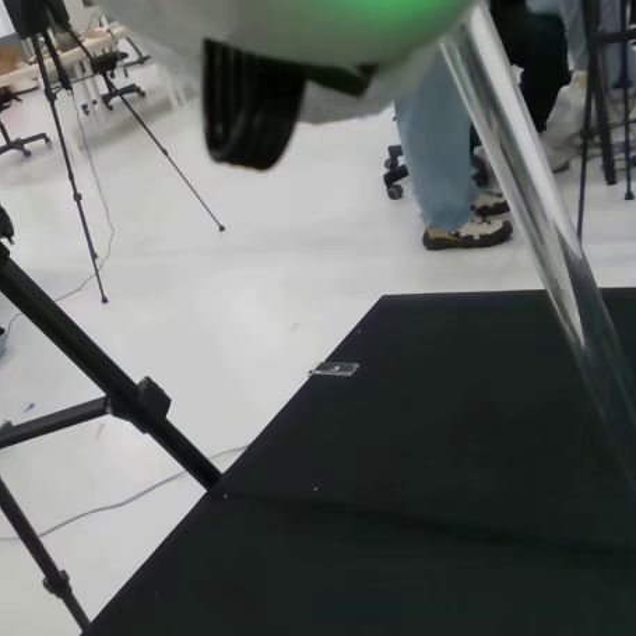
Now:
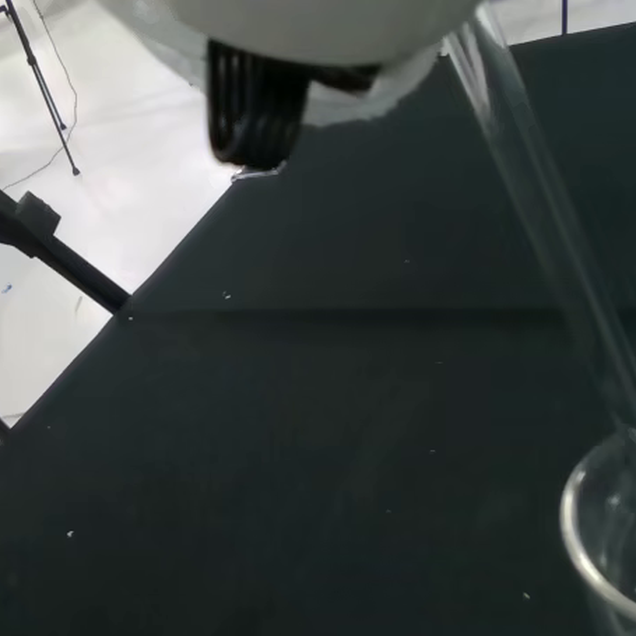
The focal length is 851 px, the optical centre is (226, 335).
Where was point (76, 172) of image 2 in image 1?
[104, 301]
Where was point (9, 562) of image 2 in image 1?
out of view
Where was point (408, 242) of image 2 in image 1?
[478, 462]
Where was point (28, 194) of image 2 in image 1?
[146, 379]
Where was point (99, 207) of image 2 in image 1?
[126, 337]
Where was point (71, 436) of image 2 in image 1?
[179, 605]
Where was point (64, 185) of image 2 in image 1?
[93, 312]
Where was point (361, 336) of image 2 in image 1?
[441, 546]
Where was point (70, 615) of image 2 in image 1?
out of view
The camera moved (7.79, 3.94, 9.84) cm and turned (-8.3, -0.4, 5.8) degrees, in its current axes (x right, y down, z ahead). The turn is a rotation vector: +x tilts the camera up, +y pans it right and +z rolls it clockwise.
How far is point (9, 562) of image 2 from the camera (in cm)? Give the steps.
Same point in image 1: out of view, so can't triangulate
Depth by eye ≈ 43.3 cm
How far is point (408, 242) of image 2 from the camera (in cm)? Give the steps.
Same point in image 1: (478, 462)
Lens distortion: small
Without the rotation = (478, 462) rotated by (8.3, 0.4, -5.8) degrees = (487, 312)
Disparity in x = 487 − 408 = 79 px
Pixels from centre = 487 − 226 = 261 px
Depth = (focal length × move right − pixels from centre × move ahead) ÷ disparity = (851 × 7.79 − 261 × 9.84) ÷ 79 = (6629.29 − 2568.24) ÷ 79 = 4061.05 ÷ 79 = 51.4 cm
